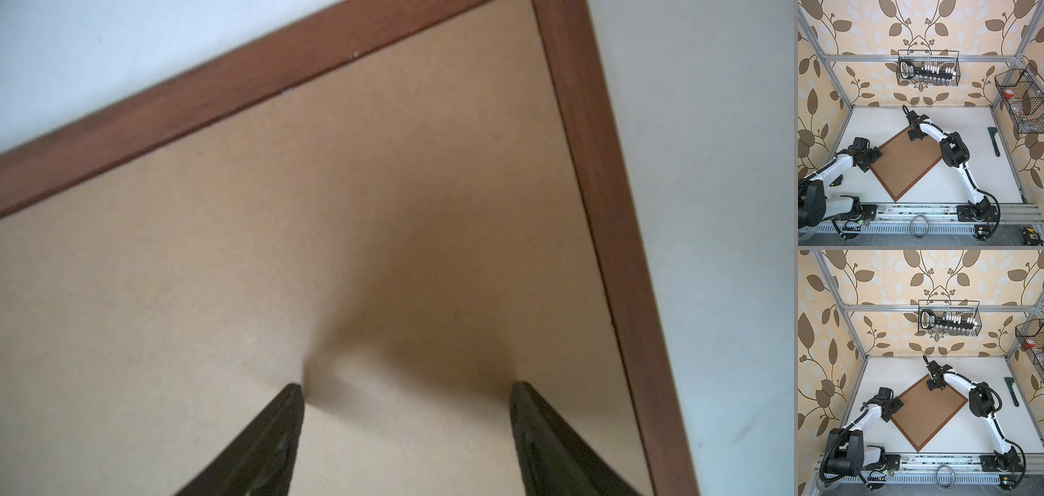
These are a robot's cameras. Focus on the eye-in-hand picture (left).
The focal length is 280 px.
(1) What's the distance to the backing board seen at <257, 215> from the camera position? Use centimetres. Number only.
Solution: 9.4
(2) am I lined up on the backing board seen at <257, 215> to within 4 centimetres
Solution: no
